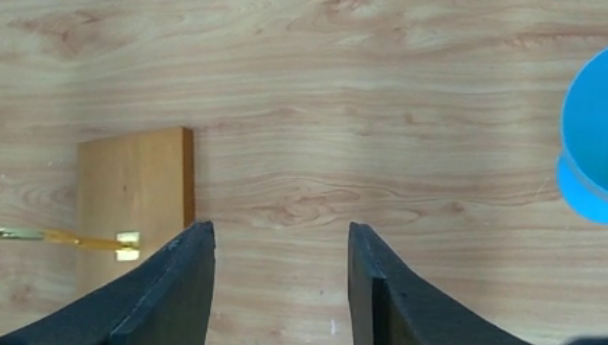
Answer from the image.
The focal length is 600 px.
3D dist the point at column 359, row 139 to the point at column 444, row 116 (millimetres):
73
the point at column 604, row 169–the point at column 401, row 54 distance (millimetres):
203
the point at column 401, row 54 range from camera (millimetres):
507
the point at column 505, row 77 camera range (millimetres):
473
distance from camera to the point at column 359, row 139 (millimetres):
507
